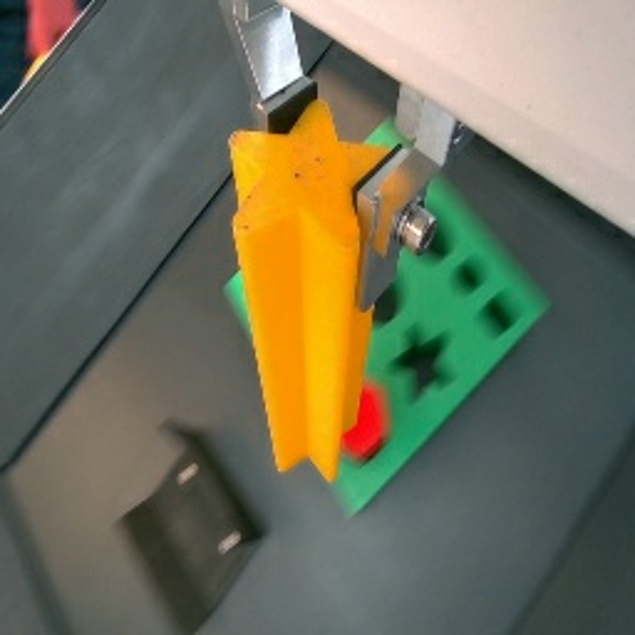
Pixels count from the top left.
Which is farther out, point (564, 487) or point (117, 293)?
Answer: Looks like point (117, 293).
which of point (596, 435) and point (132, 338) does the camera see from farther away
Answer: That's point (132, 338).
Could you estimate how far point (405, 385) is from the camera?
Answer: Close to 0.370 m.
